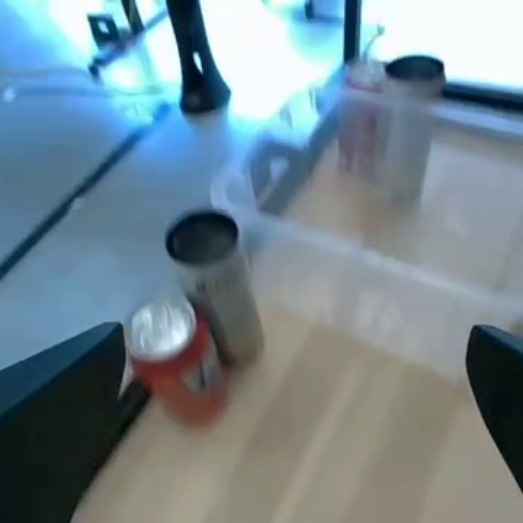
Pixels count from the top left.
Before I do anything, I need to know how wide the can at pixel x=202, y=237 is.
1.9 in
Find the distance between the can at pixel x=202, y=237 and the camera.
13.5 in
